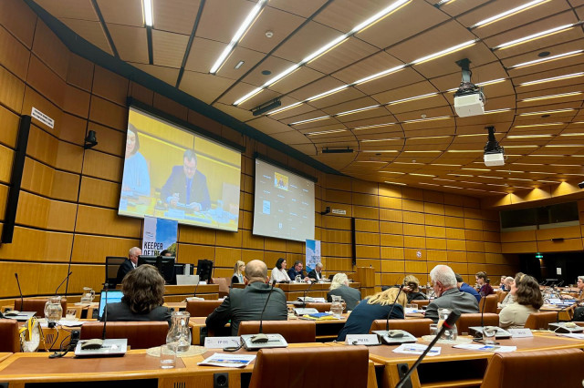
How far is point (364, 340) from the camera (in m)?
2.037
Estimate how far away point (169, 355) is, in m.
1.528
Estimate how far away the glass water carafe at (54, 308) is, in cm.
268.9
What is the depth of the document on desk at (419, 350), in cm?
186.4
